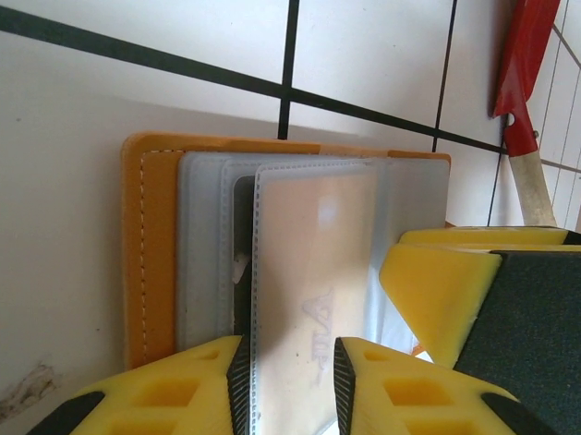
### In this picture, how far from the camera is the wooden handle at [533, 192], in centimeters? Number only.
23.9

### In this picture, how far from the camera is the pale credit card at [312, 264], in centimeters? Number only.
10.3

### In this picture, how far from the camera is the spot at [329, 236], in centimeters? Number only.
10.7

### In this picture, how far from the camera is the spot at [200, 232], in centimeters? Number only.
8.1

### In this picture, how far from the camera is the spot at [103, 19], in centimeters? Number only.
7.1

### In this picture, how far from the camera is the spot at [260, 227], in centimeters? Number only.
8.6

